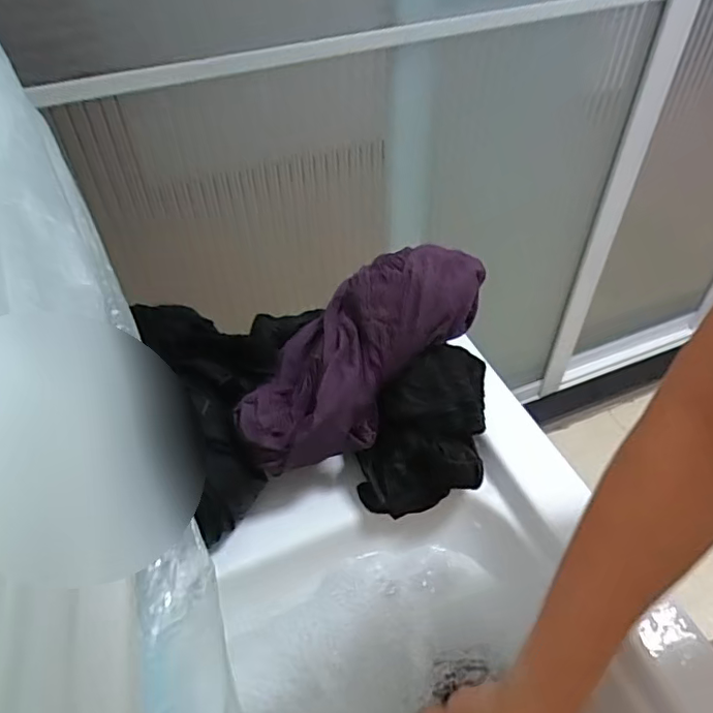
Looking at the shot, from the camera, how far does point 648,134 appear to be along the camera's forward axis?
1.075 metres

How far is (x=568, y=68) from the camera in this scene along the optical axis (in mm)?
930

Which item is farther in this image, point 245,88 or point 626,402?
point 626,402

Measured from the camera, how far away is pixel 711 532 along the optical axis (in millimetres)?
354

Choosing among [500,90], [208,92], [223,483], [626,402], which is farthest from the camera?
[626,402]

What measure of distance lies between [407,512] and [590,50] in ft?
2.693

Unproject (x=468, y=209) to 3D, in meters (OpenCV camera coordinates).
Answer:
(0.215, -0.282, 1.105)

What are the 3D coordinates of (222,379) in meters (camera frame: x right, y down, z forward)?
(-0.114, 0.020, 0.492)

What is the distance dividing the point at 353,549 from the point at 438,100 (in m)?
0.687

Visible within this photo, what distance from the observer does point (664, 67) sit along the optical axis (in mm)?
980

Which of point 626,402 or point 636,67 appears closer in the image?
point 636,67

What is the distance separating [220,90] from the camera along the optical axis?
0.704 m

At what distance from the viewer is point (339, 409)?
45.2 centimetres

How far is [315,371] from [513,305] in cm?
95.0

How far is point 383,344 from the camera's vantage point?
466 mm

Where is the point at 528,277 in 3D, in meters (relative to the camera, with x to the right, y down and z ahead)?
(0.382, -0.175, 1.278)

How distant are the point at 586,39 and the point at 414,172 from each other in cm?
32.7

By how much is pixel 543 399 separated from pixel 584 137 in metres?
0.718

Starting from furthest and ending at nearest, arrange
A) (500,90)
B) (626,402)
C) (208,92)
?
1. (626,402)
2. (500,90)
3. (208,92)

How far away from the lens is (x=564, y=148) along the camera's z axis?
106.2cm

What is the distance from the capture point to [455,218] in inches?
43.81

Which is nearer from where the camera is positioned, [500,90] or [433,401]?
[433,401]

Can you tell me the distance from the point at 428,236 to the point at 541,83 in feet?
1.070
